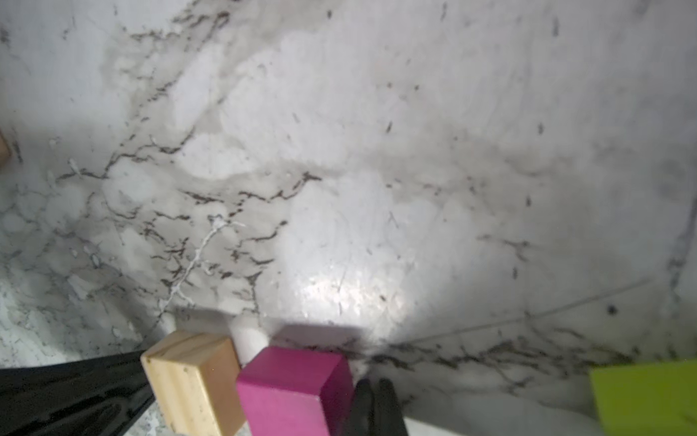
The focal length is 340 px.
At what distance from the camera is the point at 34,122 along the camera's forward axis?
13.6 cm

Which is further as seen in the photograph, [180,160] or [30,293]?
[30,293]

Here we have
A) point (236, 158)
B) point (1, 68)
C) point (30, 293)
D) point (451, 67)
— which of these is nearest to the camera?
point (451, 67)

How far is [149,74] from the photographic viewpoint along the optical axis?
101 millimetres

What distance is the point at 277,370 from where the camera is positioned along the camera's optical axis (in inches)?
3.97

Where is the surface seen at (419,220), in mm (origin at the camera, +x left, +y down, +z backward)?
(-16, 0, -77)

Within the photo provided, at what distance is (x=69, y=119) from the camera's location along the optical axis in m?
0.12

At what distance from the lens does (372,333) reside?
9.3 cm

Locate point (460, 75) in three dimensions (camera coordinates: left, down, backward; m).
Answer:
(-0.022, -0.026, -0.064)

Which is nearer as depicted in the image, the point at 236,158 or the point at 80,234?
the point at 236,158

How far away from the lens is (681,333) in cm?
5.9

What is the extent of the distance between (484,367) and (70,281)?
0.17m

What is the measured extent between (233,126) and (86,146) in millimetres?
69

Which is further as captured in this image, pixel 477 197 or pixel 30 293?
pixel 30 293

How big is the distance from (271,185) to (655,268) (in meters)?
0.09

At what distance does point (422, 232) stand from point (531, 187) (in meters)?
0.03

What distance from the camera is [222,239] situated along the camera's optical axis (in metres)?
0.11

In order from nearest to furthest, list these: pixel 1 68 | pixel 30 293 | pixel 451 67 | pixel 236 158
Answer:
pixel 451 67
pixel 236 158
pixel 1 68
pixel 30 293

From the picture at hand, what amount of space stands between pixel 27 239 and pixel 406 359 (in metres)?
0.18

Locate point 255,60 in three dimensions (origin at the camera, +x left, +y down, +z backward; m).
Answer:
(0.022, -0.036, -0.084)

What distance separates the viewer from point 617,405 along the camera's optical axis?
59 millimetres

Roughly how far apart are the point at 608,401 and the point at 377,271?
5.3 cm

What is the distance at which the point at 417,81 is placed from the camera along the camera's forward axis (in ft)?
0.22
